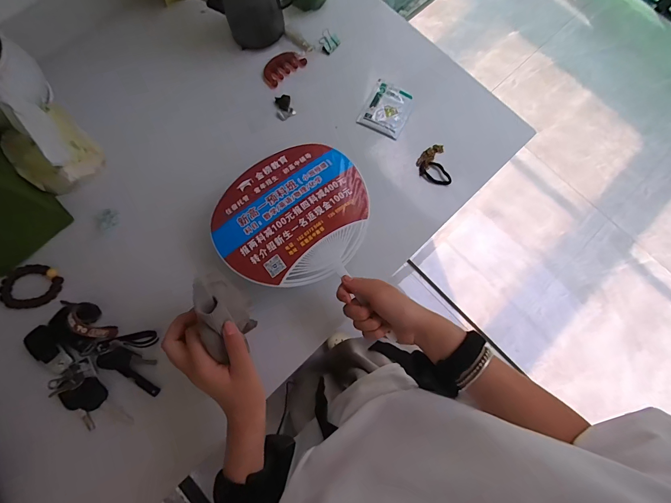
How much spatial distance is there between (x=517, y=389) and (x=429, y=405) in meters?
0.10

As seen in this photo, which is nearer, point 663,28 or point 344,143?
point 344,143

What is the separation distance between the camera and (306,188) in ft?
1.59

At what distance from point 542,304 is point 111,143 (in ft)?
5.18

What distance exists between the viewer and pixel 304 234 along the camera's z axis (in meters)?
0.46

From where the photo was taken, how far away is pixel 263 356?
1.653ft

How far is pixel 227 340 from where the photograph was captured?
33.2 centimetres

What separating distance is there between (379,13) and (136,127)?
1.699 feet

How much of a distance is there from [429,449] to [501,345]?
1.27m

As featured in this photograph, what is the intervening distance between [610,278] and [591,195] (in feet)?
1.27

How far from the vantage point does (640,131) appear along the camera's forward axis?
1707mm

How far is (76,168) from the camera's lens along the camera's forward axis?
1.725ft

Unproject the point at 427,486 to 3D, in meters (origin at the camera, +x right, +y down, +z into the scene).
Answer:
(0.069, 0.177, 0.255)

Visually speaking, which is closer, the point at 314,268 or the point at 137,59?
the point at 314,268

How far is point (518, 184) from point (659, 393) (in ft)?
3.29

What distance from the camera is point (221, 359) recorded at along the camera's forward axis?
1.096ft

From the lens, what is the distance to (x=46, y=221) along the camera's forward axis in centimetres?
49.7

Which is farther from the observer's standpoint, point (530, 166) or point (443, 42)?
point (443, 42)

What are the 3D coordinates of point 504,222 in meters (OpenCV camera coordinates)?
(0.738, -0.126, 1.476)

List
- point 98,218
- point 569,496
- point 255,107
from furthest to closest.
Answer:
point 255,107
point 98,218
point 569,496

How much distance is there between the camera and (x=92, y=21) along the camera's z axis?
0.59m

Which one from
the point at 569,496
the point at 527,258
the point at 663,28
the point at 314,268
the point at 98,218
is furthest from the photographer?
the point at 663,28

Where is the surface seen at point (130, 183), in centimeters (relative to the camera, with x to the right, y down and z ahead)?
(-39.2, -13.0, 64.5)
